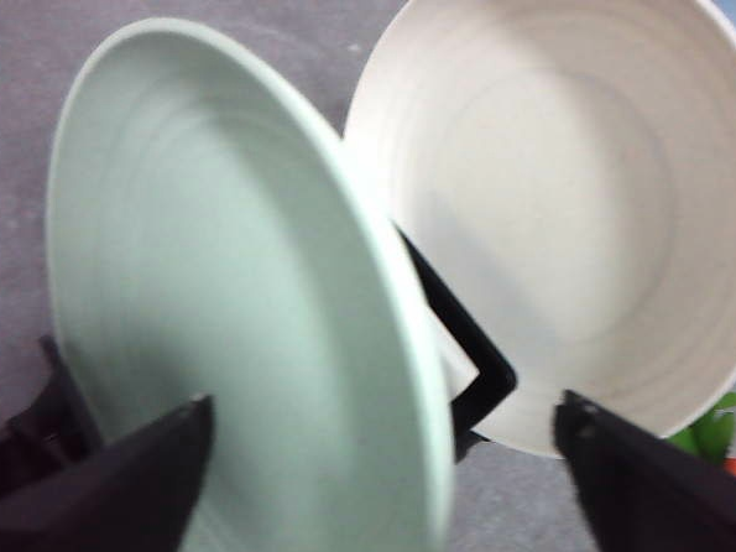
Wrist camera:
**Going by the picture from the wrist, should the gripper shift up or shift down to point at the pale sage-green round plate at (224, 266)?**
up

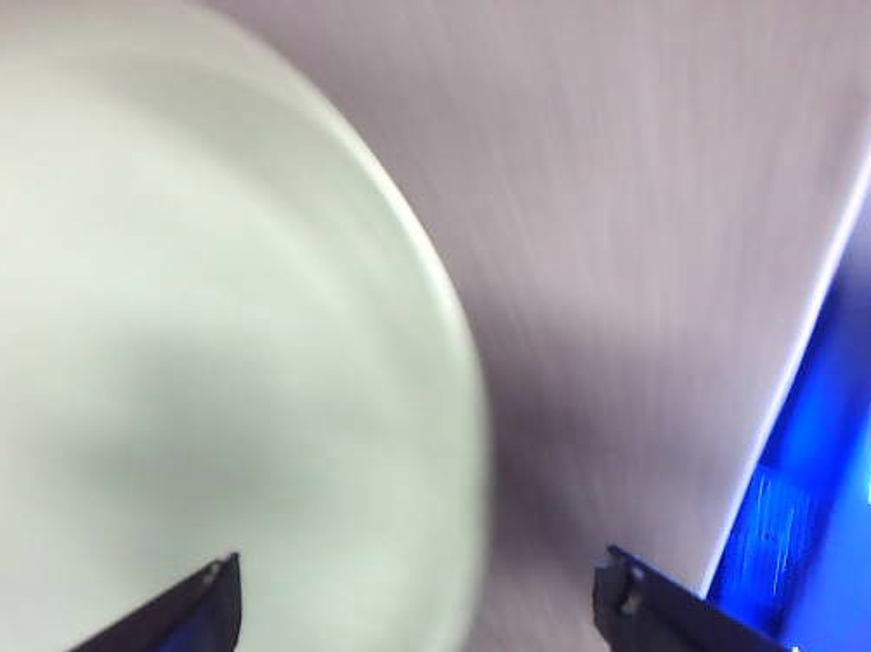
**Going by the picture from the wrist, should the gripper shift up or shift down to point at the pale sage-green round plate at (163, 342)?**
up

